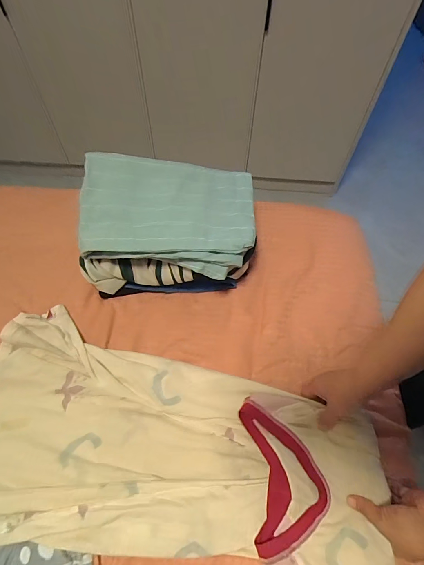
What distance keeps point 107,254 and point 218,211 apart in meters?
0.217

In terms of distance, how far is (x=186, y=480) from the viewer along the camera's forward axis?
0.454 meters

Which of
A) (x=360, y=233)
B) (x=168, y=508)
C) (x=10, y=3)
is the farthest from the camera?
(x=10, y=3)

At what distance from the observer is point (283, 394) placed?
50.9 cm

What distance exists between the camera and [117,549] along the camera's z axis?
40.0cm

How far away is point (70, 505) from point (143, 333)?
270 millimetres

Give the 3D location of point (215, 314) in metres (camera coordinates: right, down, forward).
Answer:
(0.007, 0.064, 0.621)

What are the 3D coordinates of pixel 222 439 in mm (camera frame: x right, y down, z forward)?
(16, 245, 494)

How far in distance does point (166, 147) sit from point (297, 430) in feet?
3.747

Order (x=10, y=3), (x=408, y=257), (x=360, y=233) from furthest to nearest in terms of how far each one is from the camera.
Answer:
(x=408, y=257)
(x=10, y=3)
(x=360, y=233)

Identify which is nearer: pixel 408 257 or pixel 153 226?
pixel 153 226

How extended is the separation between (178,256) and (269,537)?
42.5 centimetres

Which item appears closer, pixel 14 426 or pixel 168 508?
pixel 168 508

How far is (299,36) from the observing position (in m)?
0.805

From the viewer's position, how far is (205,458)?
478mm

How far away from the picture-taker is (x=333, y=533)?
412 mm

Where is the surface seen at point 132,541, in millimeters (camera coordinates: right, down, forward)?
(-102, 332, 405)

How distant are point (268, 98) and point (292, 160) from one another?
0.390 meters

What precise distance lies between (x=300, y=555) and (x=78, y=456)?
1.087 ft

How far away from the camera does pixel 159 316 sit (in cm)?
61.5

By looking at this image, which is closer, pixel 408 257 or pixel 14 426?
pixel 14 426

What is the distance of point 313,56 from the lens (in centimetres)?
91.4

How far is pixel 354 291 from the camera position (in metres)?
0.650
